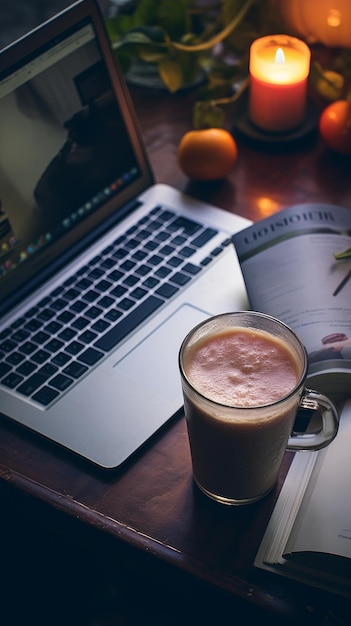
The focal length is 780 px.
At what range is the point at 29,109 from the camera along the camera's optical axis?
93 centimetres

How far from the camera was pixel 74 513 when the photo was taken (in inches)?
30.0

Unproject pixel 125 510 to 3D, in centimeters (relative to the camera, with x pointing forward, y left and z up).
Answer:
(76, 5, -19)

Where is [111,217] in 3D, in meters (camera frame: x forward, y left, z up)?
(1.07, 0.09, 0.13)

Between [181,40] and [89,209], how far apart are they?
376 mm

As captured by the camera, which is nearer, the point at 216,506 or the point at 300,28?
the point at 216,506

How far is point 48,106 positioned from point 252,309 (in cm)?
35

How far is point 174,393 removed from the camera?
0.84 meters

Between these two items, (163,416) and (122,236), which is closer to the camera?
(163,416)

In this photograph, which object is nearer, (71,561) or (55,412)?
(55,412)

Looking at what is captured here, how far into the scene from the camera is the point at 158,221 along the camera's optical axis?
107 centimetres

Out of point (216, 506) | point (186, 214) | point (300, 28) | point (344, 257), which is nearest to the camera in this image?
point (216, 506)

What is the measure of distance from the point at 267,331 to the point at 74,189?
0.40 m

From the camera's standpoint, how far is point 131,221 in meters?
1.07

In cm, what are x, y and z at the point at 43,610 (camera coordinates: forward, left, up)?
(112, 19, -43)

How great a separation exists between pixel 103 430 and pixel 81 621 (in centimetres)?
43

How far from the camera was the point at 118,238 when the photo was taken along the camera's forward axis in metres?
1.05

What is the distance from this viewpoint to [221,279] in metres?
0.98

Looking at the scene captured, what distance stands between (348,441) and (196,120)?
0.59m

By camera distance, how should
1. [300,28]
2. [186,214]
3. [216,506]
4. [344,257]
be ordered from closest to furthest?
[216,506] → [344,257] → [186,214] → [300,28]

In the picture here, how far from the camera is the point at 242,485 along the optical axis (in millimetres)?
724

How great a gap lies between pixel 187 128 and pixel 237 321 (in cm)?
60

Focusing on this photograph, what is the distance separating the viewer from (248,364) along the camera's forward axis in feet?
2.29
